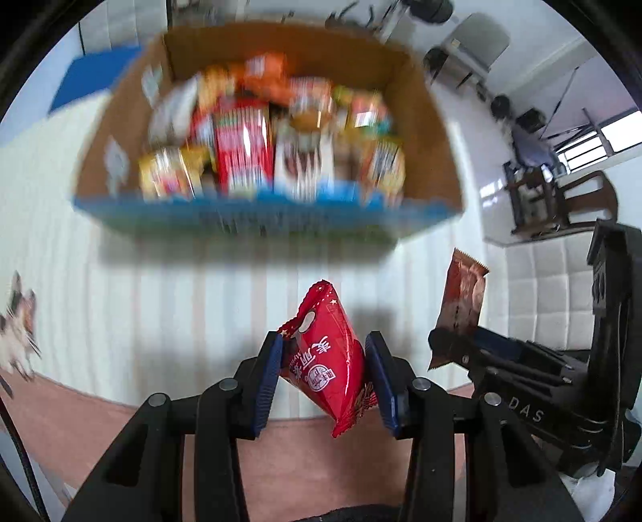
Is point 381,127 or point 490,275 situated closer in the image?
point 381,127

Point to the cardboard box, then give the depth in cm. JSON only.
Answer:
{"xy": [433, 133], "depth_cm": 17.9}

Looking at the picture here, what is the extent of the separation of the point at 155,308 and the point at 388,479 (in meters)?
0.362

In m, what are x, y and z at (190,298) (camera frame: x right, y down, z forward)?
(-0.129, 0.026, 0.216)

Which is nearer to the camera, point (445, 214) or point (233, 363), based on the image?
point (445, 214)

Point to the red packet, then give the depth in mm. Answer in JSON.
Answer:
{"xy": [327, 361], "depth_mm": 98}

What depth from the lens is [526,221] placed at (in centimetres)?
140.3

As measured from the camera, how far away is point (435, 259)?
0.291m

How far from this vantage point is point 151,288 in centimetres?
20.6

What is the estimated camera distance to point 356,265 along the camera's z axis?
0.862 feet

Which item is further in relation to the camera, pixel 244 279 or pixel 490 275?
pixel 490 275

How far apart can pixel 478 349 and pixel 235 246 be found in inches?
9.02

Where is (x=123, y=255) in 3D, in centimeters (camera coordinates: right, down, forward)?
(-21.3, -1.8, 20.0)

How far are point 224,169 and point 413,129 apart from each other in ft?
0.617

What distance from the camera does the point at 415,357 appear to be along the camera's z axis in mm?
270

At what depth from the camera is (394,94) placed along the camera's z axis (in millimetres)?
225

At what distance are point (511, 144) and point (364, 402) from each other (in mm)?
2632

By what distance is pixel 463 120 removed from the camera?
142.1 centimetres

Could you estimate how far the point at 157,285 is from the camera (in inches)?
8.20
